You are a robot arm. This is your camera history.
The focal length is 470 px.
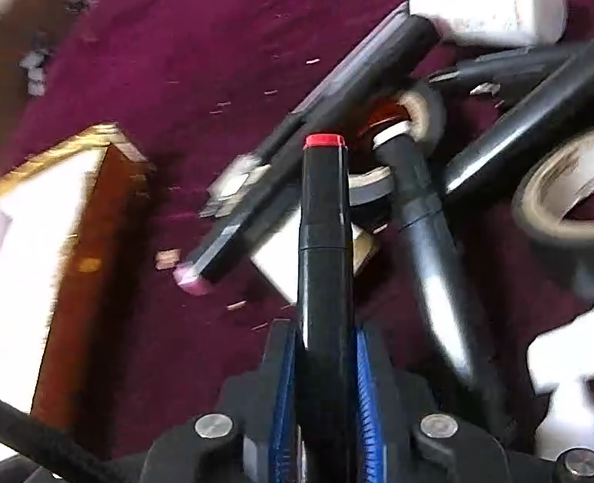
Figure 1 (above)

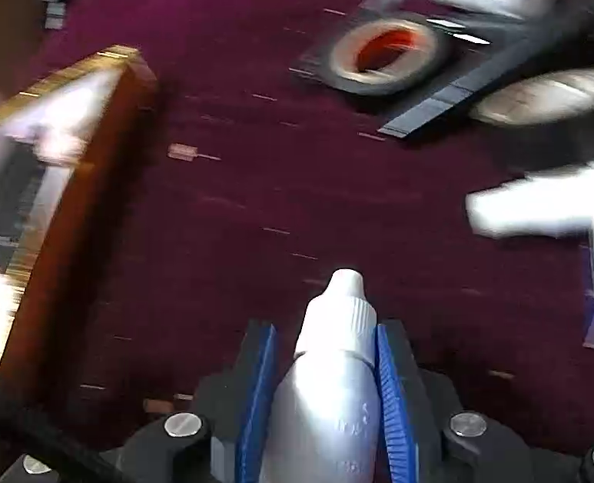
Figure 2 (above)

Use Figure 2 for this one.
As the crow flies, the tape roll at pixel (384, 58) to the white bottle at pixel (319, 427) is 19 cm.
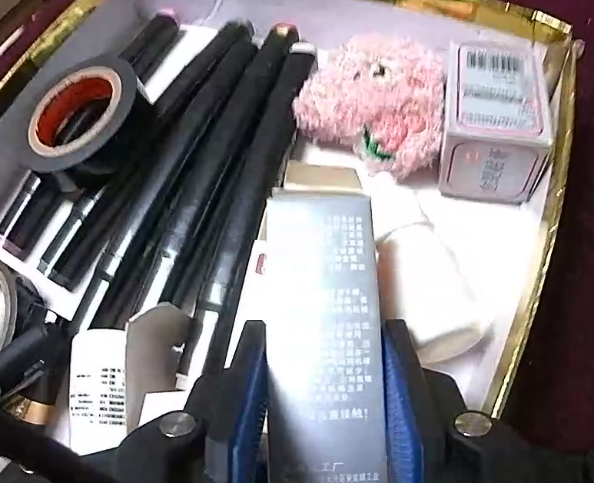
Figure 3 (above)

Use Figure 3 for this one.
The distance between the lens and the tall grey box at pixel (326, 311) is 10 cm.
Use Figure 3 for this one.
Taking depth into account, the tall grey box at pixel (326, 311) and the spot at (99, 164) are 12 cm apart.
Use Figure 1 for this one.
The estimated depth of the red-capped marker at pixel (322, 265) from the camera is 12 cm.
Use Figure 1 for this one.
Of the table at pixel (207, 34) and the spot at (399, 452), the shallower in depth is the spot at (399, 452).
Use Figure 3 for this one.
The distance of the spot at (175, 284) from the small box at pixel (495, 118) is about 12 cm.
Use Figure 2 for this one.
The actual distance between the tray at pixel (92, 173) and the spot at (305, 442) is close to 23 cm.
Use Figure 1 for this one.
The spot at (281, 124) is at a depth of 22 cm.
